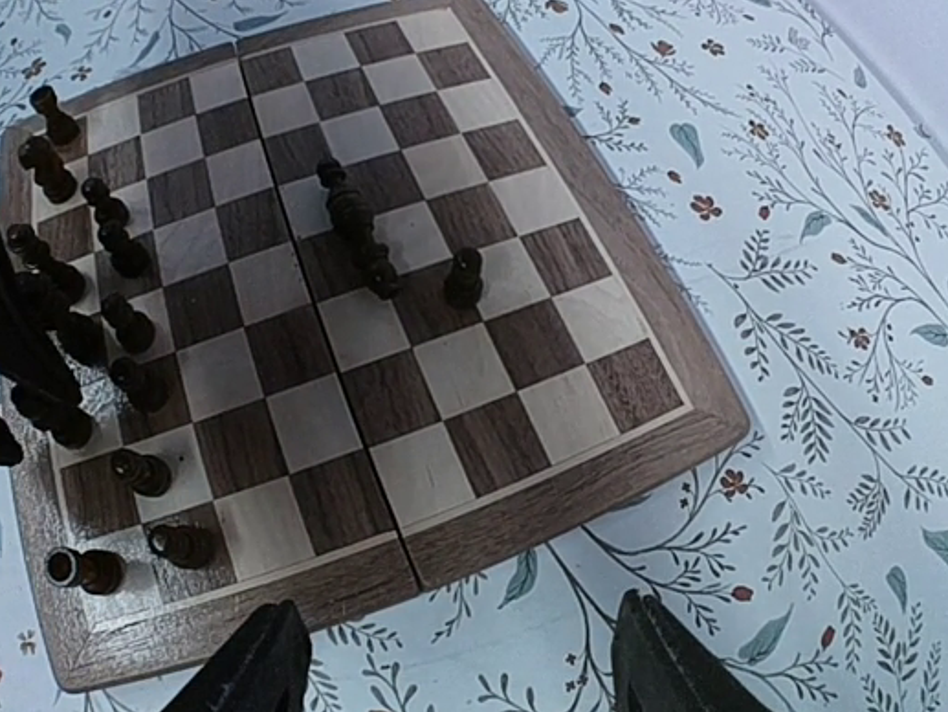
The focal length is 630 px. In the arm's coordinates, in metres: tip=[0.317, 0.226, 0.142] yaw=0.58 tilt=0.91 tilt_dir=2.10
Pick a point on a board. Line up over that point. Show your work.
Board: pixel (593, 490)
Going straight down, the gripper lands at: (431, 615)
Gap right in the image ≈ 0.058 m
Gap up in the image ≈ 0.042 m
Image right, in the arm's axes = (cos(yaw), sin(yaw)) = (cos(0.58), sin(0.58)) = (0.836, 0.548)
Image up, in the arm's axes = (-sin(yaw), cos(yaw)) = (-0.548, 0.836)
Move = gap right × image right + gap up × image up = 0.058 × (0.836, 0.548) + 0.042 × (-0.548, 0.836) = (0.025, 0.067) m
New position = tip + move = (0.317, 0.226) + (0.025, 0.067) = (0.342, 0.293) m
Distance to move = √(0.025² + 0.067²) = 0.072 m
Already lined up (within 0.02 m)? 0.072 ≥ 0.02, so no
